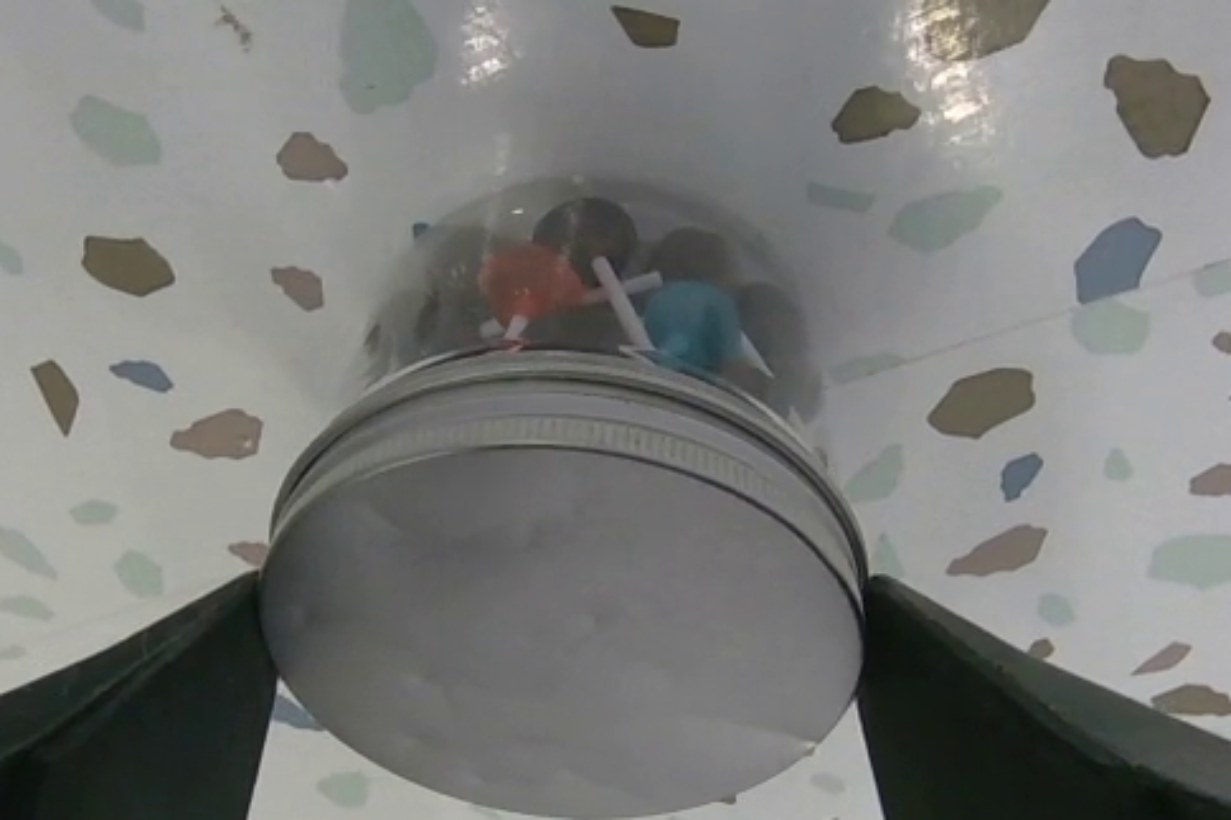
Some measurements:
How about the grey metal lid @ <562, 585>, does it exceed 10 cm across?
no

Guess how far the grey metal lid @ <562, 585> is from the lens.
0.125 m

